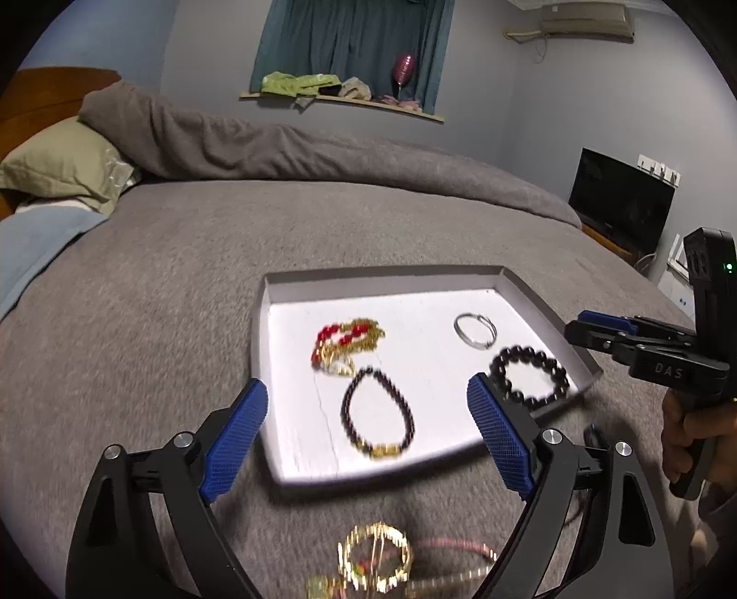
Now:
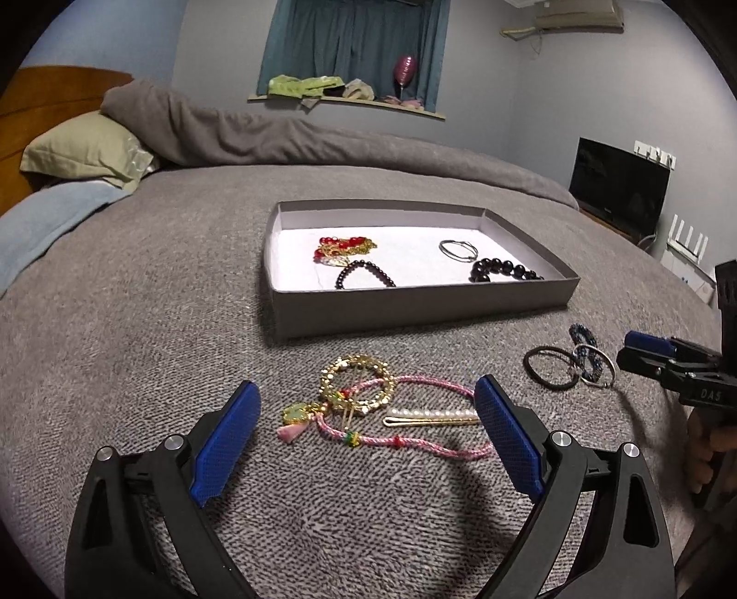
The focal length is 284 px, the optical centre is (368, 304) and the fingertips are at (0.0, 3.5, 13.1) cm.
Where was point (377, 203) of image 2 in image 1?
[381, 270]
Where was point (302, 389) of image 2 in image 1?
[320, 559]
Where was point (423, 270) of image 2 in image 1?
[438, 373]
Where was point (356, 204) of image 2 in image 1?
[357, 272]
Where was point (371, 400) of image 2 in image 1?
[391, 575]
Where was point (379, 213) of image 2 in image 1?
[385, 281]
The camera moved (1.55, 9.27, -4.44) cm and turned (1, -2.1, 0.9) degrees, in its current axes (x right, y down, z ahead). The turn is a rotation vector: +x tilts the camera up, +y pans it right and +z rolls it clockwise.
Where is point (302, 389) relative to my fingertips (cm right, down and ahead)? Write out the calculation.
In image 1: (320, 559)
Lens distortion: too large to triangulate
Depth: about 14.2 cm
Right of the camera: about -3.5 cm
Down from the camera: about 4.5 cm
Offset = (right, down, depth) - fingertips = (-3.5, 4.5, 14.2) - (0.0, 3.5, 13.1) = (-3.5, 1.0, 1.1) cm
Is that point where the fingertips would close? maybe
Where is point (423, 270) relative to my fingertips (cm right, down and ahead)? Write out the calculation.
In image 1: (438, 373)
Lens distortion: small
Corrected for the turn = (438, 373) rotated by (-1, 2.1, -0.9) degrees = (451, 378)
Disparity in y = 378 - 270 = 108 px
Pixels from centre = 378 - 304 = 74 px
Depth = (focal length * move down - pixels from centre * move ahead) / disparity = (284 * 9.27 - 74 * (-4.44)) / 108 = (2632.68 - (-328.56)) / 108 = 2961.24 / 108 = 27.4 cm
Right of the camera = (x - centre x) * depth / focal length = (423 - 368) * 27.4 / 284 = 5.3 cm
Down from the camera = (y - centre y) * depth / focal length = (270 - 304) * 27.4 / 284 = -3.3 cm
Offset = (right, down, depth) - fingertips = (5.3, -3.3, 27.4) - (0.0, 3.5, 13.1) = (5.3, -6.8, 14.3) cm
Is that point where the fingertips would close? no
